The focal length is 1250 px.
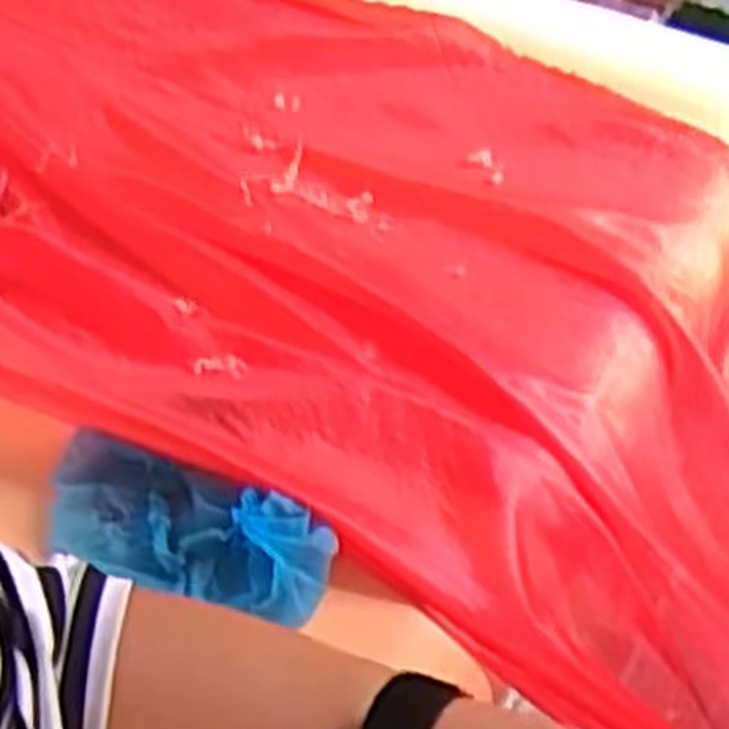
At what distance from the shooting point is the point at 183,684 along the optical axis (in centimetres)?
37.0

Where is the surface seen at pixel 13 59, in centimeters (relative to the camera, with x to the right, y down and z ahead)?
(-31.0, -26.8, 110.9)

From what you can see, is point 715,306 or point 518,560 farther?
point 715,306

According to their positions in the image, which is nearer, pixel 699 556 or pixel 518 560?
pixel 518 560

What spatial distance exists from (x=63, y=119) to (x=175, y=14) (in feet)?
0.558

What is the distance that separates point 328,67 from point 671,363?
390 mm

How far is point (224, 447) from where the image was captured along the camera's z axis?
80.1 cm

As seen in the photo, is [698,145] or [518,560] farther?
[698,145]

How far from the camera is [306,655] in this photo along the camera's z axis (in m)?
0.379

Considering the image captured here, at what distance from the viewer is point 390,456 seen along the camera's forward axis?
0.812 m

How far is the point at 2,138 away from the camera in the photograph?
1035 mm

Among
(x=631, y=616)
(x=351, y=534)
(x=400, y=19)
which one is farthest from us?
(x=400, y=19)

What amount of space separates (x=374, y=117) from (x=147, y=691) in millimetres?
742

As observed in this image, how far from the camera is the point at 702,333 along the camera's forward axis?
934 millimetres

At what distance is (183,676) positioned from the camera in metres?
0.372

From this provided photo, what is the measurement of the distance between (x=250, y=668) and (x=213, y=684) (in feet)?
0.040

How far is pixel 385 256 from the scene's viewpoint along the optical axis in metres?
0.947

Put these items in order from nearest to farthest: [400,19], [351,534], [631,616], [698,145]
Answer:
[351,534], [631,616], [698,145], [400,19]

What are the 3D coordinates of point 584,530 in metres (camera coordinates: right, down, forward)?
(0.150, 0.114, 0.851)

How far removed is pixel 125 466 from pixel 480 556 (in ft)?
0.787

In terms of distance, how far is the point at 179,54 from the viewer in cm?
111.3

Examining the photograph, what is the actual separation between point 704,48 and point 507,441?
1.519ft

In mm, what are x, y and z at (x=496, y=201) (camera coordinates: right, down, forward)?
(102, -126, 984)
